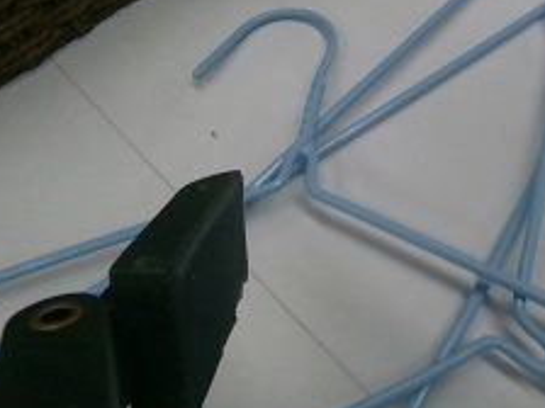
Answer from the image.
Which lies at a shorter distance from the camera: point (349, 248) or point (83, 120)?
Point (349, 248)

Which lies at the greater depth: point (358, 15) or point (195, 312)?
Point (358, 15)

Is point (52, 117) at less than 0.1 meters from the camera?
No

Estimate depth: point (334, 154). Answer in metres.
0.210 meters

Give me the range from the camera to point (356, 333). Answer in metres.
0.178 meters

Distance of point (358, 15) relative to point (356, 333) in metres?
0.145 meters

